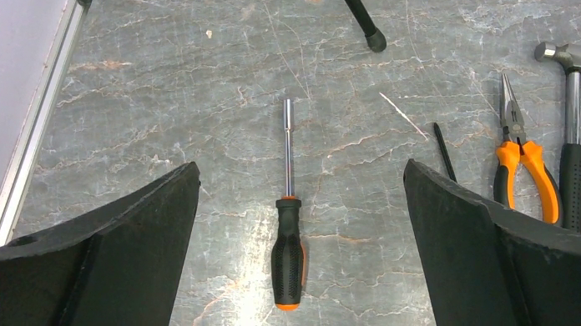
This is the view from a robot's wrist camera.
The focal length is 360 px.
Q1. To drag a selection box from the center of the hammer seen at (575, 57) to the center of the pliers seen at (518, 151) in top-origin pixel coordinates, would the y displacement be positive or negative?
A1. positive

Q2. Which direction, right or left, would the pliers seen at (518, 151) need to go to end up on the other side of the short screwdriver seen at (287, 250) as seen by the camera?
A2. left

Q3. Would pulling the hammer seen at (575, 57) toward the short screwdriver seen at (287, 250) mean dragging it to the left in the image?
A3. yes

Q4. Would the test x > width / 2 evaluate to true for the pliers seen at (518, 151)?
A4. yes

